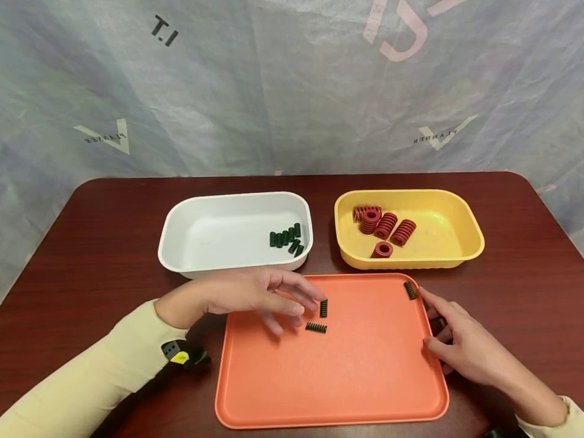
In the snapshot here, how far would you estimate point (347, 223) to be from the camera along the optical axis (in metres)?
0.556

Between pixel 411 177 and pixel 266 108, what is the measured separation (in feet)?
1.232

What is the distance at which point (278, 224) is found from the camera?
551 mm

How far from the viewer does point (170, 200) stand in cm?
62.2

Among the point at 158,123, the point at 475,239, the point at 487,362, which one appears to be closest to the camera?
the point at 487,362

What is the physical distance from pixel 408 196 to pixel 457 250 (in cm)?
14.4

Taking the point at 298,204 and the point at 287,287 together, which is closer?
the point at 287,287

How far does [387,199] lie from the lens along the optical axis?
55.7 centimetres

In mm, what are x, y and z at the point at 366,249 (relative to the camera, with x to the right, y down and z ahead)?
(138, 62, 523)

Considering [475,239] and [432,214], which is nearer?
[475,239]

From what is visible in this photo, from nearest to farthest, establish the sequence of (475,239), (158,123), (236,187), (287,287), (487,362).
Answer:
(487,362), (287,287), (475,239), (158,123), (236,187)

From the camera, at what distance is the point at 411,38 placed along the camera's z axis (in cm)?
35.9

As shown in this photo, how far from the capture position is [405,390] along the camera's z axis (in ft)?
1.221

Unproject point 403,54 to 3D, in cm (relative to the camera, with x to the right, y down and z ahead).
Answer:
(15.0, -24.8, 37.8)

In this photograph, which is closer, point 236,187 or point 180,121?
point 180,121

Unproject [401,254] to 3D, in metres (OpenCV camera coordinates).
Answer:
(0.194, 0.070, 0.494)

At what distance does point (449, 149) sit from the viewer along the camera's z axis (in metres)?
0.577

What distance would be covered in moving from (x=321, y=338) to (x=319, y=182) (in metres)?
0.369

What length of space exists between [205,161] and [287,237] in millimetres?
248

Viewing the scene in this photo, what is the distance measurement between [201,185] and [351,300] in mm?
423

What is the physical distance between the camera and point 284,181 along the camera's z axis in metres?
0.660

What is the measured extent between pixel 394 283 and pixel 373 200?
0.181 metres

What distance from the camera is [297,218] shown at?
55.6 centimetres
